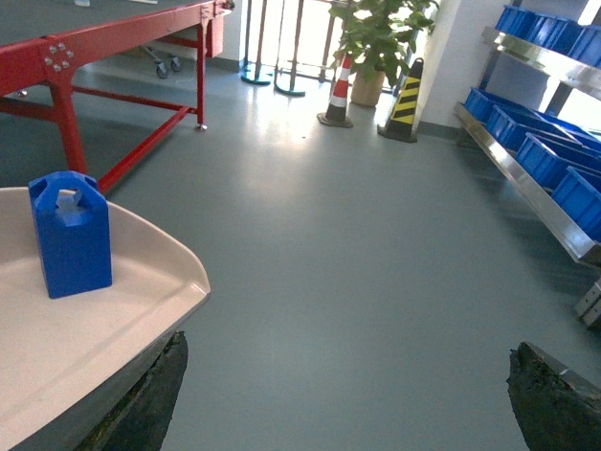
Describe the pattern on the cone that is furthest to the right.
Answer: It has black and yellow stripes.
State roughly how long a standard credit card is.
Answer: About 8.5 centimetres.
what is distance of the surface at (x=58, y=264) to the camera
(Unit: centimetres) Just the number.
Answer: 28.5
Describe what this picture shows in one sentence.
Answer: A blue block-like object with a handle-shaped top sits on a pale curved surface in an industrial room with a grey floor, a red metal frame, two striped cones, a potted plant and racks of blue bins.
